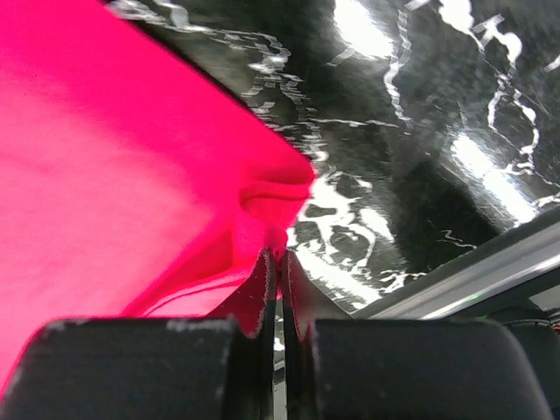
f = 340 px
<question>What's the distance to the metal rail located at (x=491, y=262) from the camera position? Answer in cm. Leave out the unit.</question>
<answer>22.3</answer>
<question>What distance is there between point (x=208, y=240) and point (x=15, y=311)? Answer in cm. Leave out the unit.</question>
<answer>15.6</answer>
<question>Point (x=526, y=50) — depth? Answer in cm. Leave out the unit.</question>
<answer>12.5</answer>
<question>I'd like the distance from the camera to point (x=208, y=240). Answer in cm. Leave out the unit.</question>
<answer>18.4</answer>
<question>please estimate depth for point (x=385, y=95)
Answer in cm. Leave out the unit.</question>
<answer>13.7</answer>
